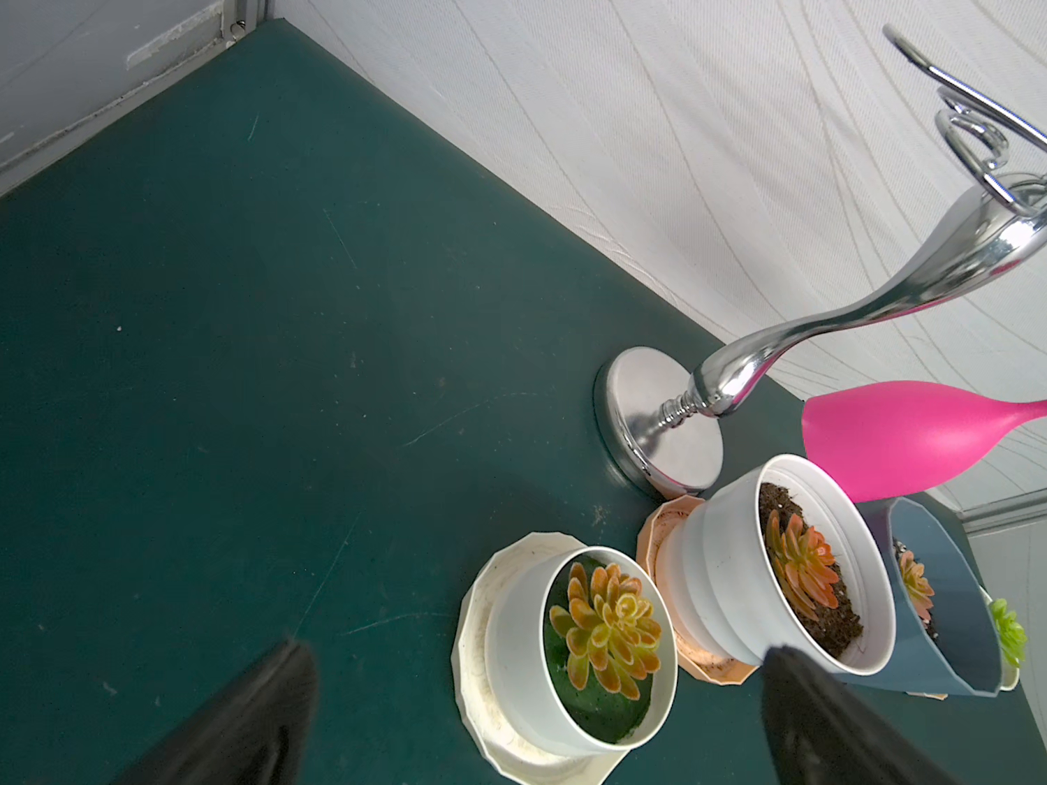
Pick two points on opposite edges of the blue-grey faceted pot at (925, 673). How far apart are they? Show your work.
True size: about 14.0 cm
Edge pixels: (916, 692), (939, 522)
Apparent size = sqrt((939 - 916)^2 + (692 - 522)^2) = 172 px
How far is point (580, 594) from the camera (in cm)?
24.7
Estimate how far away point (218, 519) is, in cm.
24.2
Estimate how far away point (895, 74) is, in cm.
40.3
